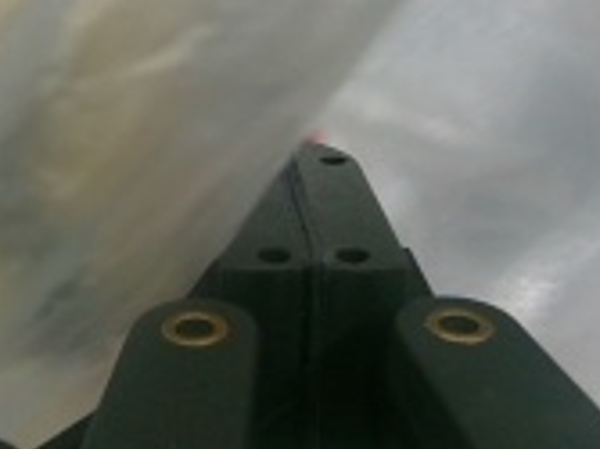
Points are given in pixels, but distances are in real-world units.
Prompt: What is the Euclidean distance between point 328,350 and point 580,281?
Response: 157 millimeters

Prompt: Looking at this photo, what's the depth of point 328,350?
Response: 86 millimeters

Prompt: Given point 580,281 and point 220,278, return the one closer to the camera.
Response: point 220,278

